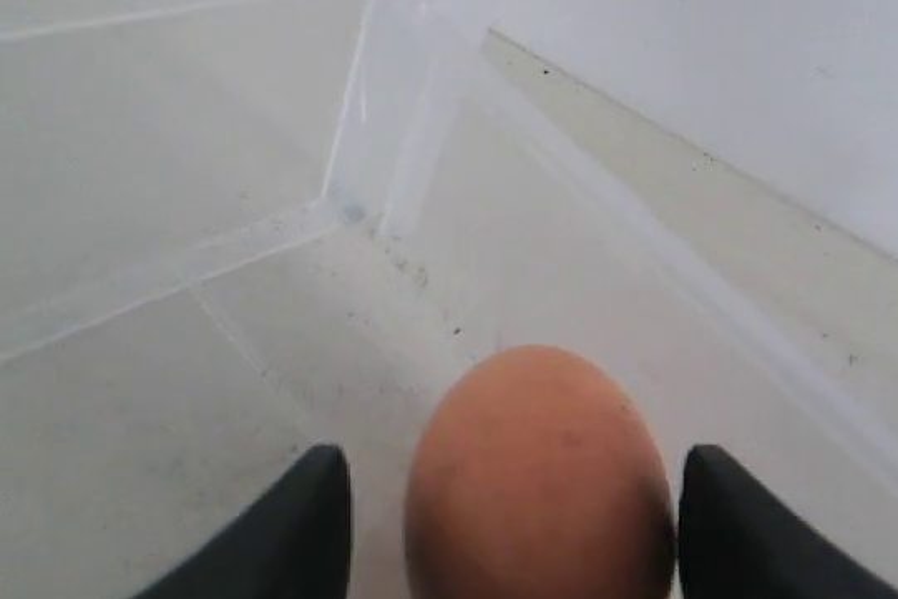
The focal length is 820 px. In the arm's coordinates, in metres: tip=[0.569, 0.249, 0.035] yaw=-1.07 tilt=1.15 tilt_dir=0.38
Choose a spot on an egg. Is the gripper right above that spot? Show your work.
Egg: pixel (540, 550)
Where the gripper would land: (525, 499)
Gap right in the image ≈ 0.001 m
Gap up in the image ≈ -0.009 m
Image right, in the arm's axes = (cos(yaw), sin(yaw)) = (cos(-1.07), sin(-1.07)) = (0.480, -0.877)
Image up, in the arm's axes = (-sin(yaw), cos(yaw)) = (0.877, 0.480)
Move = gap right × image right + gap up × image up = 0.001 × (0.480, -0.877) + (-0.009) × (0.877, 0.480) = (-0.007, -0.005) m
Goal = tip + move = (0.569, 0.249) + (-0.007, -0.005) = (0.562, 0.244) m
Distance to move = √((-0.007)² + (-0.005)²) = 0.009 m
Lined up (within 0.02 m)? 0.009 < 0.02, so yes
